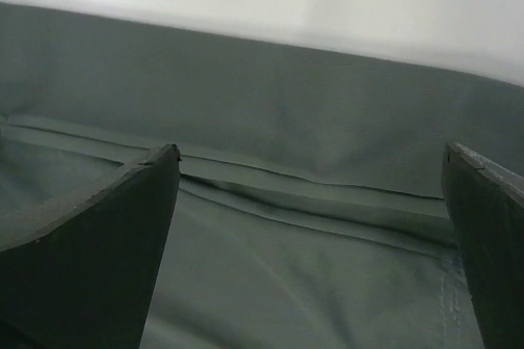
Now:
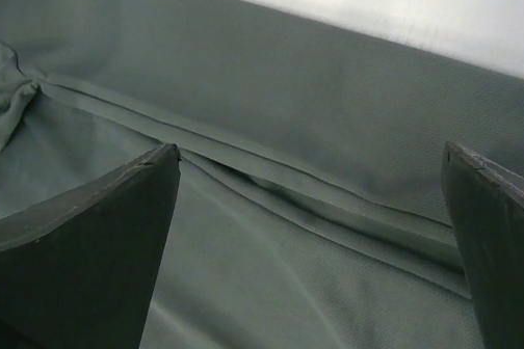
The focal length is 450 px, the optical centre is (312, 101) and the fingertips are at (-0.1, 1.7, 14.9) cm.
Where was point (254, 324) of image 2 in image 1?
[230, 313]
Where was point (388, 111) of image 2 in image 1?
[326, 107]
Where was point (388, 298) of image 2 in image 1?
[342, 262]
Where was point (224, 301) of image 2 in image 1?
[200, 298]
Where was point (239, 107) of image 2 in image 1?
[196, 122]
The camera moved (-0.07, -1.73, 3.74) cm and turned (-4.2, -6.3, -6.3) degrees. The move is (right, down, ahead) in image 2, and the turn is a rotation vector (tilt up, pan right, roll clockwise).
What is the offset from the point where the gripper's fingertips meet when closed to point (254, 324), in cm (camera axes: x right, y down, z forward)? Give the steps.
In image 1: (230, 313)
Lens distortion: small
With the camera's turn undone = (230, 313) rotated by (4.2, 6.3, 6.3) degrees = (262, 264)
Shift in y = 264 − 324 = -60 px
Pixels from centre = 264 − 101 = 163 px
Depth = (focal length × move down − pixels from centre × move ahead) ÷ shift = (450 × (-1.73) − 163 × 3.74) ÷ (-60) = (-778.5 − 609.62) ÷ (-60) = -1388.12 ÷ (-60) = 23.1 cm
Right of the camera = (x − centre x) × depth ÷ focal length = (254 − 312) × 23.1 ÷ 450 = -3.0 cm
Down from the camera = (y − centre y) × depth ÷ focal length = (324 − 101) × 23.1 ÷ 450 = 11.4 cm
From the fingertips = (right, down, depth) − fingertips = (-3.0, 11.4, 23.1) − (-0.1, 1.7, 14.9) = (-2.9, 9.7, 8.2) cm
Between the fingers? no
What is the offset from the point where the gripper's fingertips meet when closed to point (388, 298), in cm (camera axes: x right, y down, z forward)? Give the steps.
In image 1: (342, 262)
Lens distortion: small
With the camera's turn undone = (342, 262) rotated by (4.2, 6.3, 6.3) degrees = (375, 232)
Shift in y = 232 − 298 = -66 px
Pixels from centre = 232 − 101 = 131 px
Depth = (focal length × move down − pixels from centre × move ahead) ÷ shift = (450 × (-1.73) − 131 × 3.74) ÷ (-66) = (-778.5 − 489.94) ÷ (-66) = -1268.44 ÷ (-66) = 19.2 cm
Right of the camera = (x − centre x) × depth ÷ focal length = (388 − 312) × 19.2 ÷ 450 = 3.2 cm
Down from the camera = (y − centre y) × depth ÷ focal length = (298 − 101) × 19.2 ÷ 450 = 8.4 cm
From the fingertips = (right, down, depth) − fingertips = (3.2, 8.4, 19.2) − (-0.1, 1.7, 14.9) = (3.3, 6.7, 4.3) cm
Between the fingers? no
